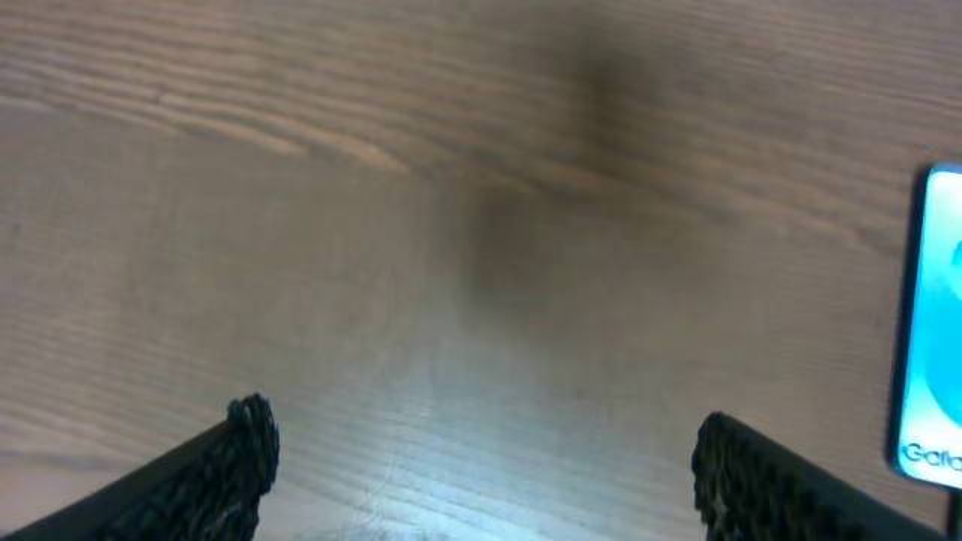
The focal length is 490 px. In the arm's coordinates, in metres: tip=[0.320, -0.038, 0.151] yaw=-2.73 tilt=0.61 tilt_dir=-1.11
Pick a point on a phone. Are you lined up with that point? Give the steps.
Phone: at (926, 374)
Spot straight below the gripper: (493, 384)
Gap right in the image ≈ 0.211 m
Gap up in the image ≈ 0.007 m
Image right, in the arm's axes = (cos(yaw), sin(yaw)) = (cos(-2.73), sin(-2.73)) = (-0.916, -0.400)
Image up, in the arm's axes = (-sin(yaw), cos(yaw)) = (0.400, -0.916)
Move = gap right × image right + gap up × image up = 0.211 × (-0.916, -0.400) + 0.007 × (0.400, -0.916) = (-0.190, -0.091) m
New position = tip + move = (0.320, -0.038) + (-0.190, -0.091) = (0.130, -0.129) m
Length of the move = √((-0.190)² + (-0.091)²) = 0.211 m
Lined up (within 0.02 m)? 0.211 ≥ 0.02, so no
